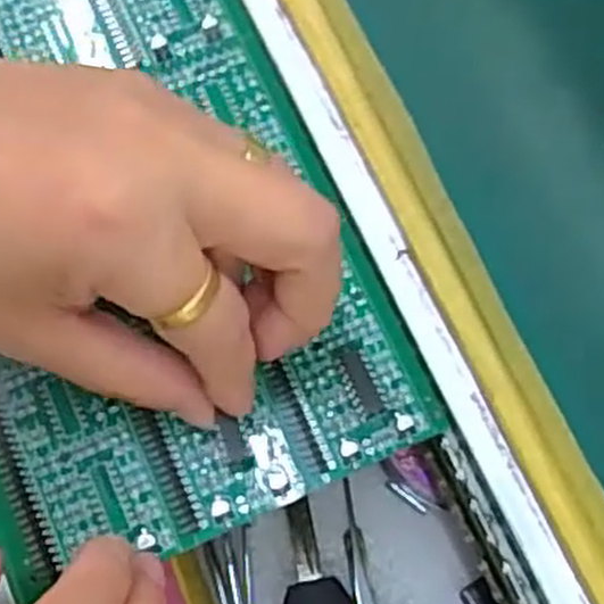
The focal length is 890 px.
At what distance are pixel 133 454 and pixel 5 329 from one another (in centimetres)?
6.0

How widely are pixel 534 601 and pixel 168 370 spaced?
116mm

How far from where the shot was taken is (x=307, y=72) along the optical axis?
0.916 feet

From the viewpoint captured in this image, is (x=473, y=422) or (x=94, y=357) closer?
(x=94, y=357)

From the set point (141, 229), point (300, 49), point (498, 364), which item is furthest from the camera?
point (300, 49)

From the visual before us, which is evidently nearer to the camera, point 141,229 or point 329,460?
point 141,229

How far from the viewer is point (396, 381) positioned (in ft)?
0.832

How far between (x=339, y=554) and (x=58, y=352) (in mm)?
145

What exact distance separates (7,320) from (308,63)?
128mm

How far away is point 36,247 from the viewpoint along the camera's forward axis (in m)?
0.186

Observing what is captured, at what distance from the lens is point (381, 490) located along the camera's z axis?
0.316m

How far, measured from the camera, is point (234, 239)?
0.201 m

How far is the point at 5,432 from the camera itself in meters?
0.252

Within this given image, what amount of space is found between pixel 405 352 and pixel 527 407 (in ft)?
0.129

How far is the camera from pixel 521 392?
0.780 feet

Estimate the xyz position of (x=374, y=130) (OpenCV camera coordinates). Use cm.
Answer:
(2.2, -5.0, 26.6)

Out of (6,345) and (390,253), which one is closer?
(6,345)

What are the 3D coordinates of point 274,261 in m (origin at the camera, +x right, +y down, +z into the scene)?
(-0.006, -0.009, 0.204)

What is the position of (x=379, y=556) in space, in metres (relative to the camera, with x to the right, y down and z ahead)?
(0.027, 0.091, 0.313)

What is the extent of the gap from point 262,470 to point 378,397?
38 millimetres

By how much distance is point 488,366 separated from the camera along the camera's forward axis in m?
0.242

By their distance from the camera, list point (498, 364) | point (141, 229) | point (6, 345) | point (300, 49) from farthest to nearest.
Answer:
point (300, 49), point (498, 364), point (6, 345), point (141, 229)

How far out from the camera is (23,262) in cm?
18.9
